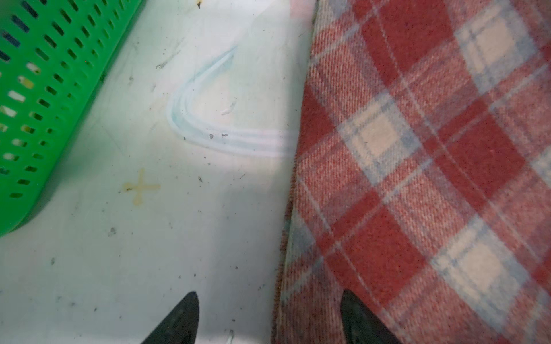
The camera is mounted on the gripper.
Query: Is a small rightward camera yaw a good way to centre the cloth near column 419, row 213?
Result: yes
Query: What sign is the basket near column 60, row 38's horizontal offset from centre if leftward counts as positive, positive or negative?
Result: positive
